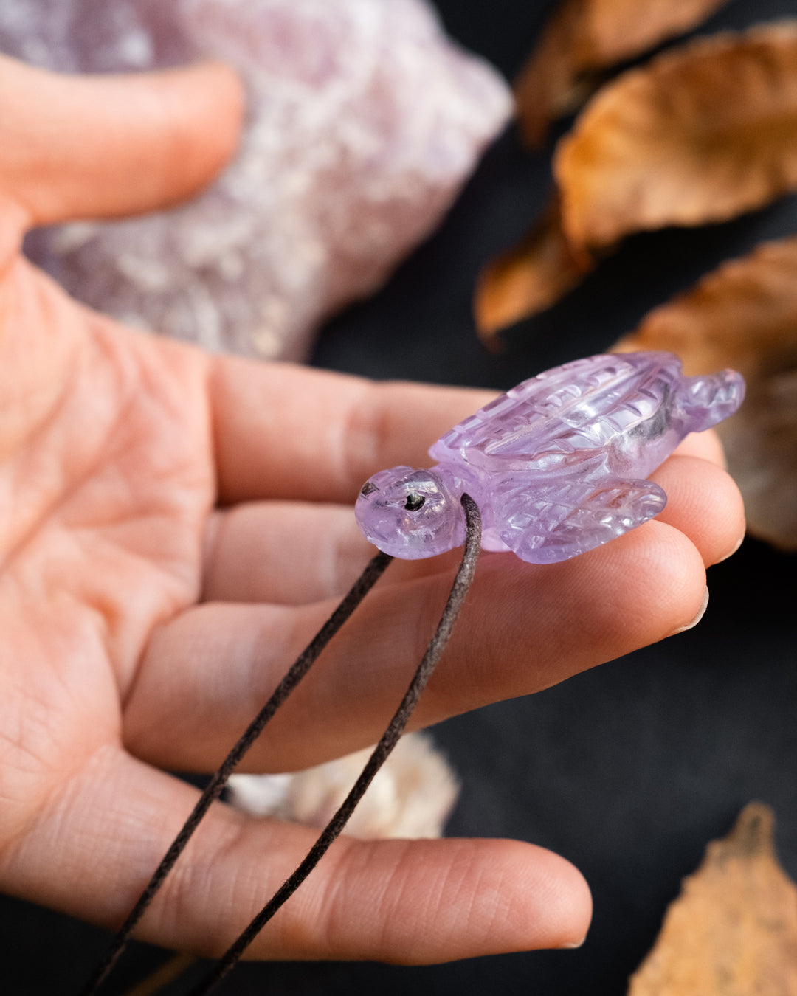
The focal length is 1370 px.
**Question:** As seen in the photo, which lies farther from the camera: the purple amethyst stone or the white crystal cluster at (x=383, y=803)?
**Answer:** the white crystal cluster

**Question:** How far is point (x=567, y=452) from where the picture was taken?
**Answer:** 153 millimetres

**Question:** Along the viewing direction, how far away is point (x=542, y=730)?
**Answer:** 208 millimetres

**Question:** depth from camera for point (x=193, y=271)
**Answer:** 254 millimetres

**Question:** Say the depth of point (x=230, y=711).
**Answer:** 172 millimetres

**Question:** For the log: distance between the white crystal cluster at (x=383, y=803) and the purple amethyst stone at (x=552, y=460)?
**Answer:** 71 millimetres

